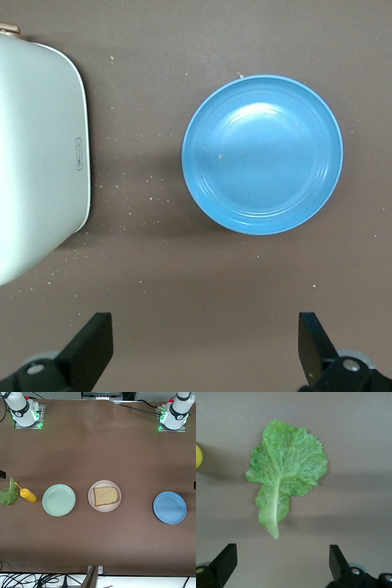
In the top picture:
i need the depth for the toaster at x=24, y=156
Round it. 26 cm
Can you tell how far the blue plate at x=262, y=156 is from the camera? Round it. 41 cm
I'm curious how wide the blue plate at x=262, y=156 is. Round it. 20 cm
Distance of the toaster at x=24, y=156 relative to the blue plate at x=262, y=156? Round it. 26 cm
